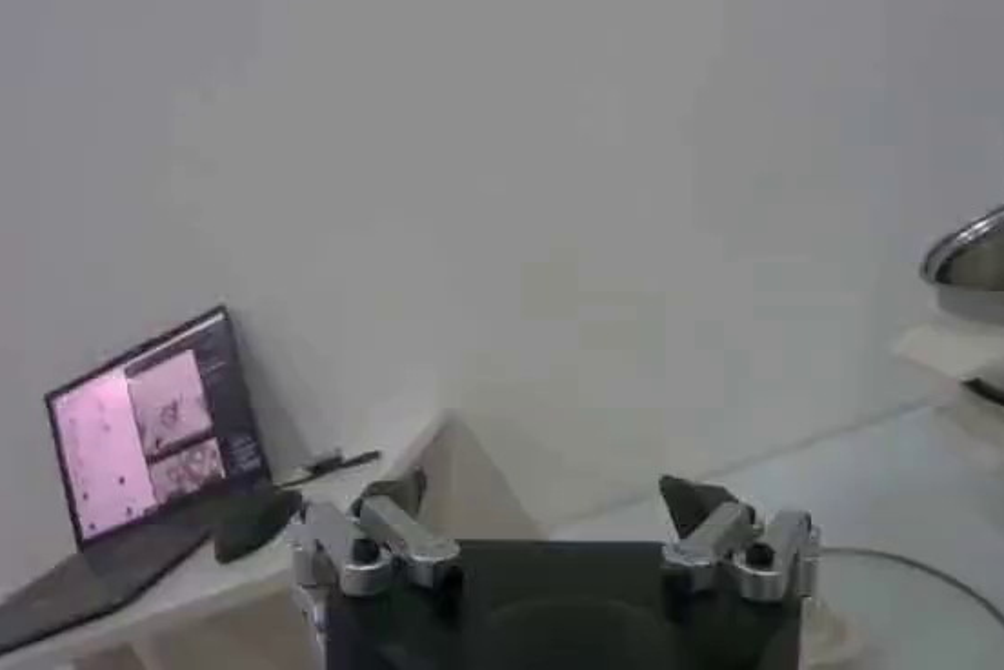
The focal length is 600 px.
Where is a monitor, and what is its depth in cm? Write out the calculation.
Position in the image: (153, 426)
Opposite edges: (126, 353), (180, 502)
Size in the image = sqrt((180 - 126)**2 + (502 - 353)**2) = 158 px
True size ~ 23.9 cm
Depth = focal length * true size / size in the image = 600 * 23.9 / 158 = 90.8 cm
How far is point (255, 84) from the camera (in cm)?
76.3
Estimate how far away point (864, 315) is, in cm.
66.3
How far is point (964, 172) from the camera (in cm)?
60.5
